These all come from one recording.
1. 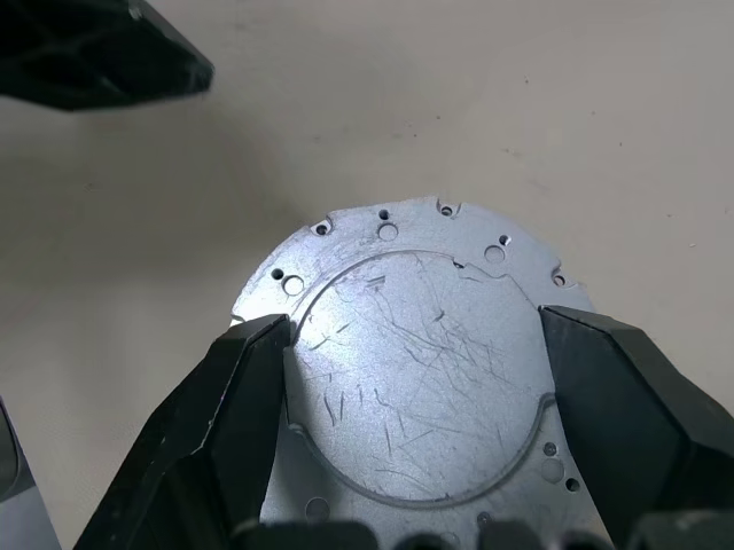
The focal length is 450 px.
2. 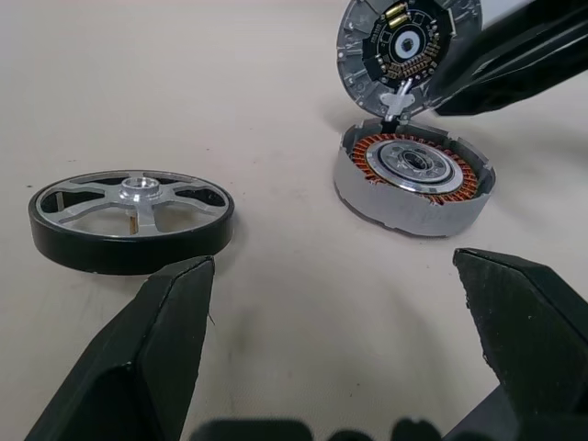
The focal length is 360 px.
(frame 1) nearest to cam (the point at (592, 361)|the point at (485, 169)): the point at (592, 361)
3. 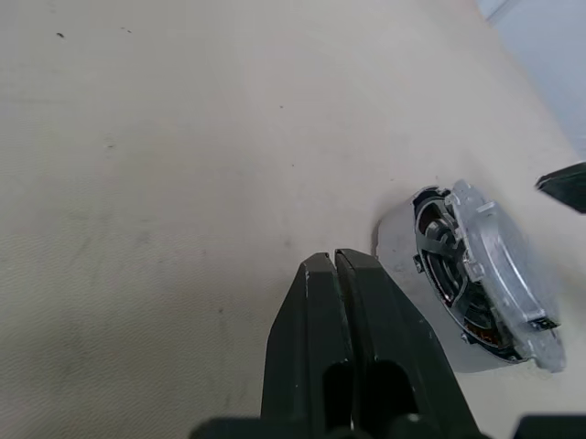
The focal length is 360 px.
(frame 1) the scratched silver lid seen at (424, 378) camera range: 9.2 centimeters
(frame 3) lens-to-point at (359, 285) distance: 7.5 centimeters
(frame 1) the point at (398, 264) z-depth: 10.1 centimeters
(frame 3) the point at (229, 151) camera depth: 14.6 centimeters
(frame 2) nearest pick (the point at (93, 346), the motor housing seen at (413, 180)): the point at (93, 346)
